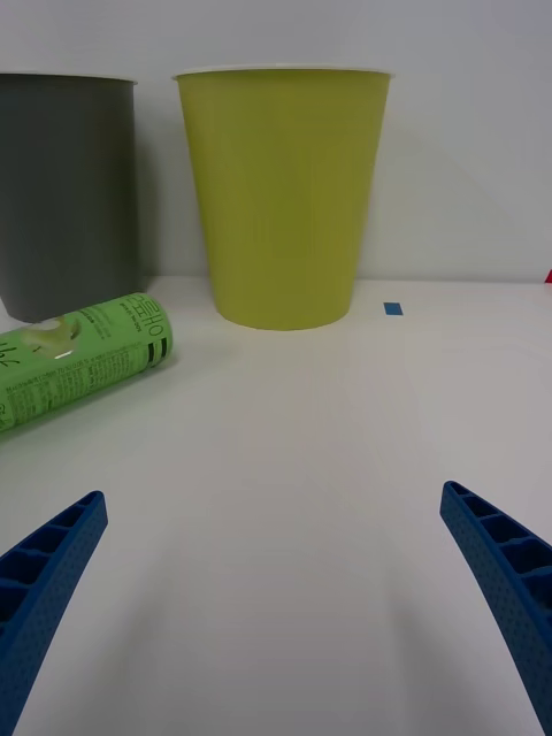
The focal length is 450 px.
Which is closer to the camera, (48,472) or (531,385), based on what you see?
(48,472)

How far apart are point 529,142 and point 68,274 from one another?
53.8cm

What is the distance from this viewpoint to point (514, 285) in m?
0.595

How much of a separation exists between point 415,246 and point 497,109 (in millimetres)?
171

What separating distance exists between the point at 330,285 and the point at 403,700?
356 millimetres

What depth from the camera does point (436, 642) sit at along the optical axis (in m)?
0.192

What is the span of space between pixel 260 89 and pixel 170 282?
30.8 cm

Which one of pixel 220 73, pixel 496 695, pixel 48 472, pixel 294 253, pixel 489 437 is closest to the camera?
pixel 496 695

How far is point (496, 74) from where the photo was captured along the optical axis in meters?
0.485

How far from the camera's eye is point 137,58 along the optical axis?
1.651 feet

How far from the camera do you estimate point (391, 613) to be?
0.668 ft

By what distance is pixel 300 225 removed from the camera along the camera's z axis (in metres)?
0.411

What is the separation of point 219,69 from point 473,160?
335mm

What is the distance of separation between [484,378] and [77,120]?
1.385 ft

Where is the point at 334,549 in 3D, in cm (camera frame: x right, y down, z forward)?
(3.1, 9.4, 23.5)

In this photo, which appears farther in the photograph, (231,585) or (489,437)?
(489,437)

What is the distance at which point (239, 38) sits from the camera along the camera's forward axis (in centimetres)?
48.4

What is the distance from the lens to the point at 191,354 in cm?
42.2

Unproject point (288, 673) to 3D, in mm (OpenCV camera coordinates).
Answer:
(6, 124, 182)

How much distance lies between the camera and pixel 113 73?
51.3cm

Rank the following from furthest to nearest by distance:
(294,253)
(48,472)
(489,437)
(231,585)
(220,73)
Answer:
(294,253) → (220,73) → (489,437) → (48,472) → (231,585)

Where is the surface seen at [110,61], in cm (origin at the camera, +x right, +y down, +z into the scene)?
(-18.6, -35.0, 50.8)

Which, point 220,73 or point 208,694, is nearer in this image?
point 208,694
